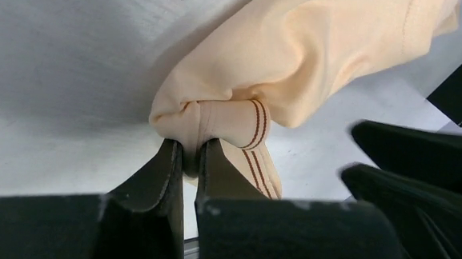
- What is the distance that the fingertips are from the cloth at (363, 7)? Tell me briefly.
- I'd put it at 100 millimetres.
